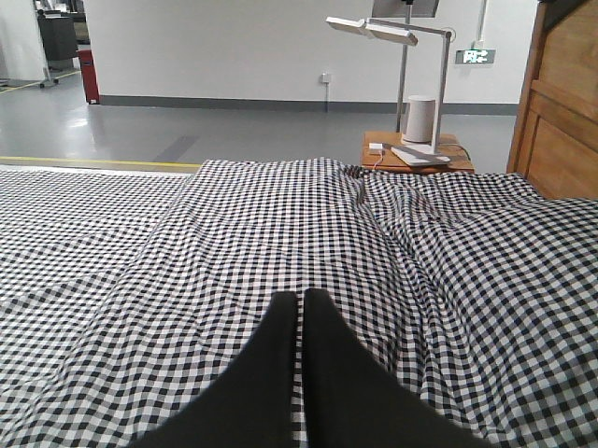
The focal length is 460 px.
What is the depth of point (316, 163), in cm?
140.9
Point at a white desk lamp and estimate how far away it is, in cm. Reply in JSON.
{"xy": [392, 34], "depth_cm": 140.2}
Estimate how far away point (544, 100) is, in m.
1.297
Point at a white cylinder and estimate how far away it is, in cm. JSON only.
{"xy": [420, 119], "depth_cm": 186.4}
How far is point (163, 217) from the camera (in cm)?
111.1
